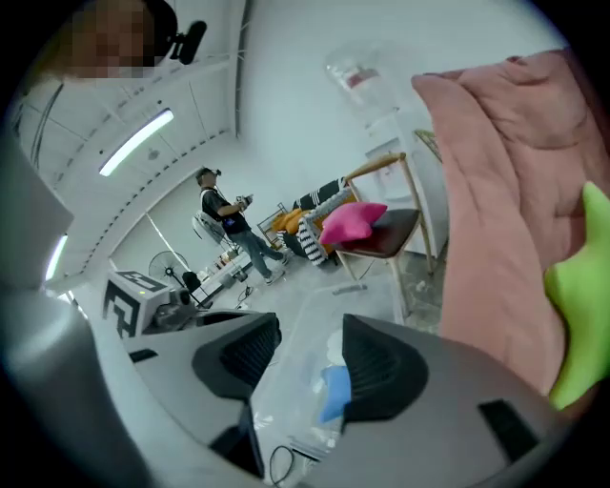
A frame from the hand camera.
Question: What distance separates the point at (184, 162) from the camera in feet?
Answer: roughly 7.5 feet

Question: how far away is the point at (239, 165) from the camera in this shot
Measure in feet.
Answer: roughly 9.0 feet

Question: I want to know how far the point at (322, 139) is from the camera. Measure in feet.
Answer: roughly 3.9 feet

